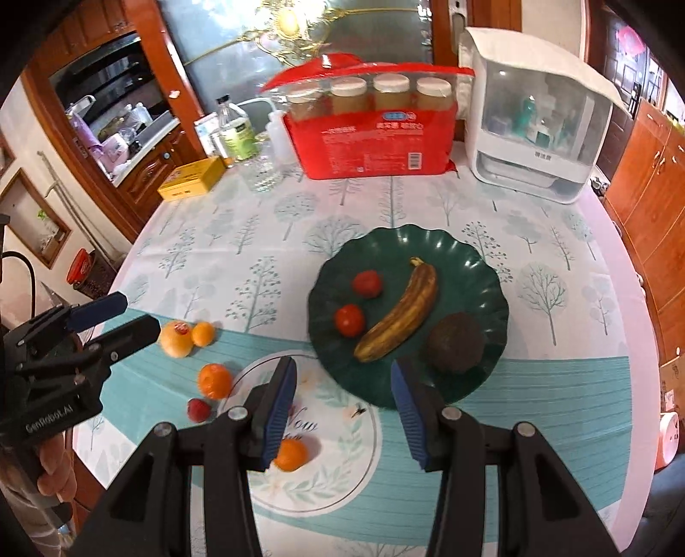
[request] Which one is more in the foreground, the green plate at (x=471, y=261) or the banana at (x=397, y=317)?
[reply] The banana.
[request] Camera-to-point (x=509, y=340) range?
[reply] 27.4 cm.
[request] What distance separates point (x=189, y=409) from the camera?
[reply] 26.5 cm.
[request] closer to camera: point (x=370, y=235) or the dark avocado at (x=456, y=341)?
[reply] The dark avocado at (x=456, y=341).
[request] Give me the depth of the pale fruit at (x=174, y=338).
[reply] 30.1 cm.
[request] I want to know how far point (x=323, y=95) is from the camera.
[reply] 31.8 cm.
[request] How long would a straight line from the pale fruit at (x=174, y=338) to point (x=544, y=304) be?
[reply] 51.3 cm.
